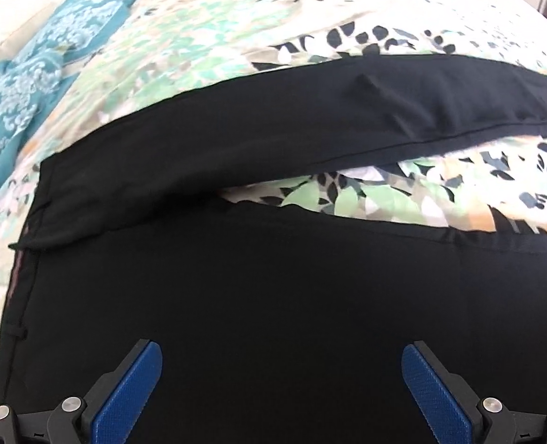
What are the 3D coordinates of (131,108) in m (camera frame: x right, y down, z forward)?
(-0.207, -0.173, 0.370)

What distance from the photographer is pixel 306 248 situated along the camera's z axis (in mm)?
202

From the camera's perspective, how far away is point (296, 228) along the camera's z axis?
21.2cm

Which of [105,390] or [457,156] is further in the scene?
[457,156]

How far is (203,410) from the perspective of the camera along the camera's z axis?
158mm

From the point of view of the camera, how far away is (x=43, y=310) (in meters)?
0.21

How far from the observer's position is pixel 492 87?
0.29 m

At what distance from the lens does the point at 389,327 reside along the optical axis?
0.550 feet

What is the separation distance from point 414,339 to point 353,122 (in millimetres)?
208

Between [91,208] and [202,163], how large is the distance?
0.397 feet

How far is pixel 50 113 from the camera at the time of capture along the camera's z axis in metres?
0.44

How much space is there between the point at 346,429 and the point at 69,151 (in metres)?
0.46

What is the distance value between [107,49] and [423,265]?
0.77m

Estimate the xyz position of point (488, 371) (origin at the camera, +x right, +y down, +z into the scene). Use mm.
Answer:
(149, 97, 138)

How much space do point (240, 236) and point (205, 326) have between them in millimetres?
71

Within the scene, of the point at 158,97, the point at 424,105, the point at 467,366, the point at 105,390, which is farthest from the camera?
the point at 158,97

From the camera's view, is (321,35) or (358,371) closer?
(358,371)

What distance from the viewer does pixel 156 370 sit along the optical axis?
95 mm

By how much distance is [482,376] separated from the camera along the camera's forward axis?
0.14m

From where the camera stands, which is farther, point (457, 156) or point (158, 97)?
point (158, 97)

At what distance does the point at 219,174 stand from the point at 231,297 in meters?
0.11

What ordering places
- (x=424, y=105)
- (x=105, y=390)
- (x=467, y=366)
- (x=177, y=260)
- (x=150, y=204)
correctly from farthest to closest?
(x=424, y=105) > (x=150, y=204) > (x=177, y=260) > (x=467, y=366) > (x=105, y=390)

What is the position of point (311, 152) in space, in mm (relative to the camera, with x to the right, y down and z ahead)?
(32, -60, 246)
